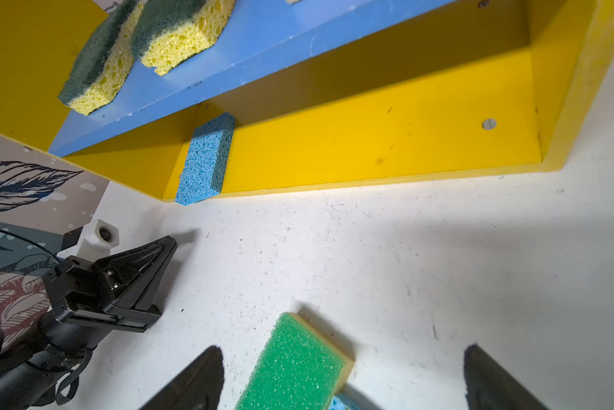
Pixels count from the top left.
### If this photo were flipped top-to-bottom, would the light blue foam sponge seen at x=205, y=163 be to the left or right of the bright green foam sponge seen at x=303, y=368?
Left.

### If fog creeps into the image from the bottom edge, which of the light blue foam sponge seen at x=205, y=163 or the bright green foam sponge seen at x=303, y=368 is swallowed first?
The bright green foam sponge.

### In the camera's view, which way would the bright green foam sponge seen at x=303, y=368 need to slide to line up with the light blue foam sponge seen at x=205, y=163: left or right?
Left.

